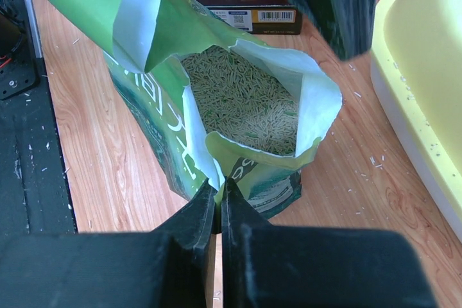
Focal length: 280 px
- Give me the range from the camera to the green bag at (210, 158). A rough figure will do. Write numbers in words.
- Eleven centimetres.
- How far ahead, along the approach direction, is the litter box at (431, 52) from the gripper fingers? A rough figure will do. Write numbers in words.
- Ten centimetres.
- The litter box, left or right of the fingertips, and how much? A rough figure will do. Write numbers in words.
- Sixteen centimetres right.
